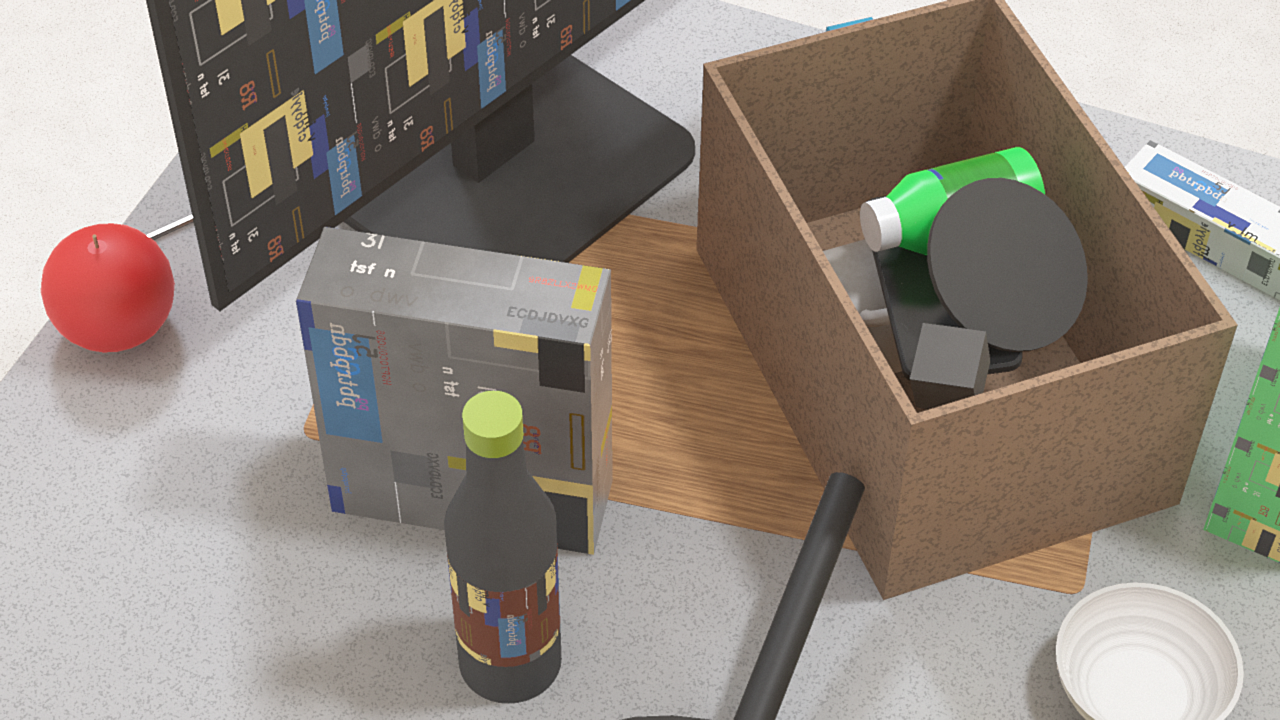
Input: What's the distance from my viewpoint to the box located at column 444, row 349?
Output: 1.2 m
Input: Find out if the monitor located at column 383, row 105 is farther than 1.9 m from the camera
Output: No
Input: Need depth of the cube located at column 948, row 365 from the camera.
Output: 1.3 m
Input: Nearer to camera: the spot at column 1177, row 58, or the spot at column 1113, row 436?
Output: The spot at column 1113, row 436
Input: Which of the bottle located at column 502, row 560 and the spot at column 1047, row 94 is at the greater distance from the camera?
Output: The spot at column 1047, row 94
Input: The spot at column 178, row 304 or the spot at column 400, row 407: which one is farther away from the camera?
Output: The spot at column 178, row 304
Input: From the camera, how far is the spot at column 843, row 509?
Output: 1.3 m
